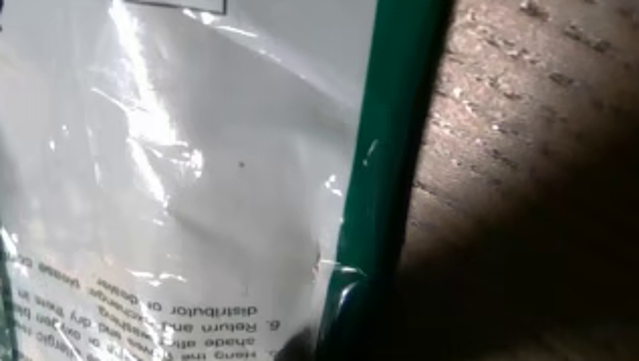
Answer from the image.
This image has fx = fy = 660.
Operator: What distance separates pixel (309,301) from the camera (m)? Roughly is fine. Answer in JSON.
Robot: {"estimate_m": 0.09}
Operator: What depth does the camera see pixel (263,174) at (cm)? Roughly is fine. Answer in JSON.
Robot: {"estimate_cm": 9}
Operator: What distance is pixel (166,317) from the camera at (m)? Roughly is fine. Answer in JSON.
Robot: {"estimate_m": 0.11}
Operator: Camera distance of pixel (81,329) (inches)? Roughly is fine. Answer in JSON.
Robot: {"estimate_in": 5}
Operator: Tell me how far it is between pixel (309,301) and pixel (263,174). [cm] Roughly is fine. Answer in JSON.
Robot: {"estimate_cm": 2}
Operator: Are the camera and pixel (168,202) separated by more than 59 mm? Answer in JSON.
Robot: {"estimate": true}
